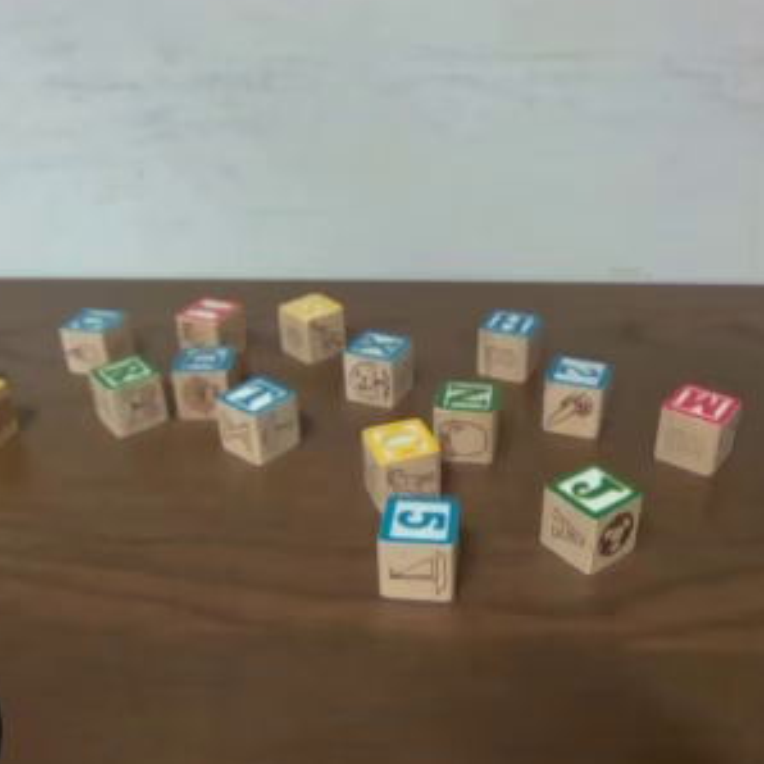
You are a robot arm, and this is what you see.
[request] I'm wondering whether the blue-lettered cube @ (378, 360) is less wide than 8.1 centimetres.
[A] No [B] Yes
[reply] B
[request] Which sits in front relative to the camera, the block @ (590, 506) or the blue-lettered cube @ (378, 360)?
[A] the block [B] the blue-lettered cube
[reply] A
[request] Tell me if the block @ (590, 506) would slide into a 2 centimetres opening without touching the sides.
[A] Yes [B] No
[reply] B
